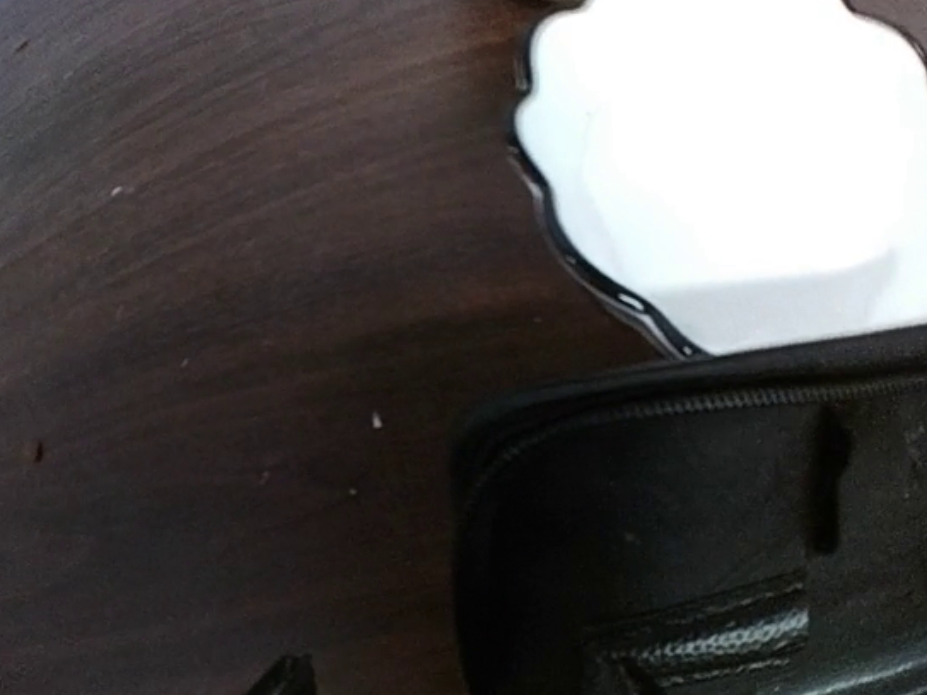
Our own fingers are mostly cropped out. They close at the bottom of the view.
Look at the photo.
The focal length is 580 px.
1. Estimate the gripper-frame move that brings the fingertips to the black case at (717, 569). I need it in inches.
right: 2.3 inches; up: 0.2 inches; forward: 0.9 inches
